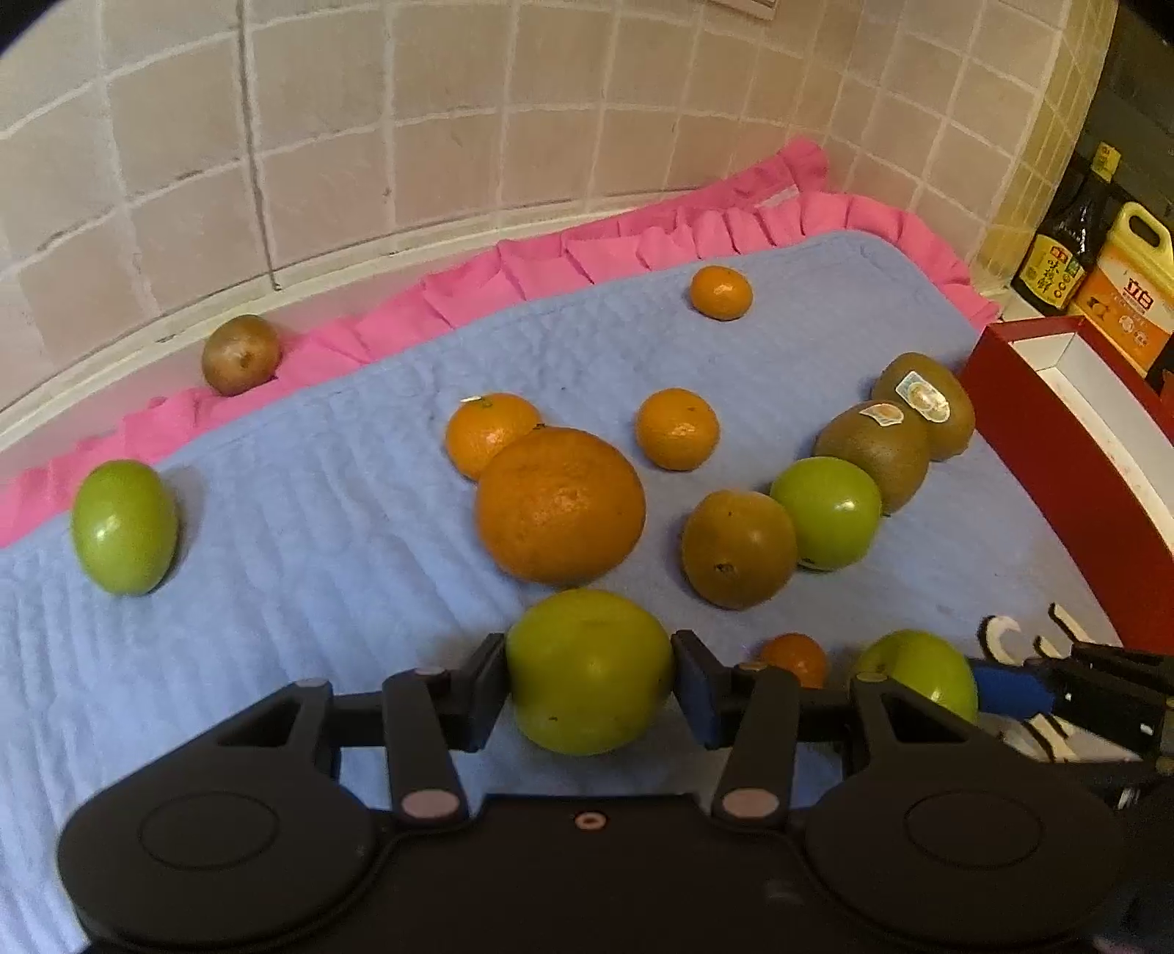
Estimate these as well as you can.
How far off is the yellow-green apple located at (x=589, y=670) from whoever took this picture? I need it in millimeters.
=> 127 millimeters
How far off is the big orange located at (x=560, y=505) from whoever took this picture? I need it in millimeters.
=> 169 millimeters
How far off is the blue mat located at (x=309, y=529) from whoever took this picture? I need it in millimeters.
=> 194 millimeters
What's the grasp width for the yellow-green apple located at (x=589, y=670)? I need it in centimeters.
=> 4.1 centimeters
